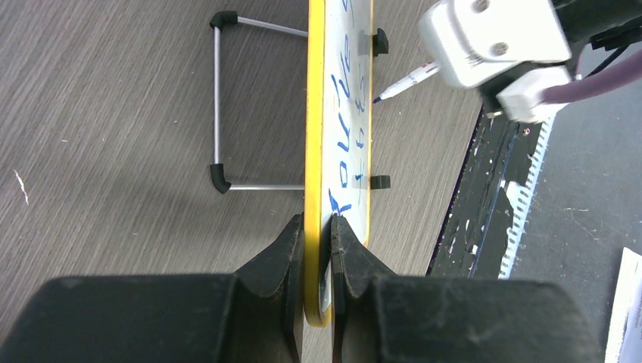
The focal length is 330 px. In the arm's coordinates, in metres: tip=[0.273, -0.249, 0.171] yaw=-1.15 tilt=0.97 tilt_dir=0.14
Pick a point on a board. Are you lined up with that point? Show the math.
Board: pixel (324, 181)
Where the gripper would land if lowered straight down: (252, 210)
Error right in the image ≈ -0.006 m (measured in the arm's xy plane; from this camera angle, the point appears right of the landing spot)
Error up in the image ≈ 0.017 m
Image right, in the arm's axes = (cos(yaw), sin(yaw)) = (cos(-1.15), sin(-1.15)) = (0.408, -0.913)
Image up, in the arm's axes = (-sin(yaw), cos(yaw)) = (0.913, 0.408)
Move = error right · image right + error up · image up = -0.006 · (0.408, -0.913) + 0.017 · (0.913, 0.408) = (0.013, 0.012) m
Target = tip + move = (0.273, -0.249) + (0.013, 0.012) = (0.286, -0.237) m
Distance to move = √(0.013² + 0.012²) = 0.018 m
Lined up (within 0.02 m)? 0.018 < 0.02, so yes
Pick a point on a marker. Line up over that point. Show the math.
Marker: pixel (422, 73)
Where the gripper would land if lowered straight down: (252, 210)
Error right in the image ≈ 0.108 m
Error up in the image ≈ 0.104 m
Image right, in the arm's axes = (cos(yaw), sin(yaw)) = (cos(-1.15), sin(-1.15)) = (0.408, -0.913)
Image up, in the arm's axes = (-sin(yaw), cos(yaw)) = (0.913, 0.408)
Move = error right · image right + error up · image up = 0.108 · (0.408, -0.913) + 0.104 · (0.913, 0.408) = (0.139, -0.056) m
Target = tip + move = (0.273, -0.249) + (0.139, -0.056) = (0.412, -0.305) m
Distance to move = √(0.139² + (-0.056)²) = 0.150 m
Lined up before the move (within 0.02 m)? 0.150 ≥ 0.02, so no
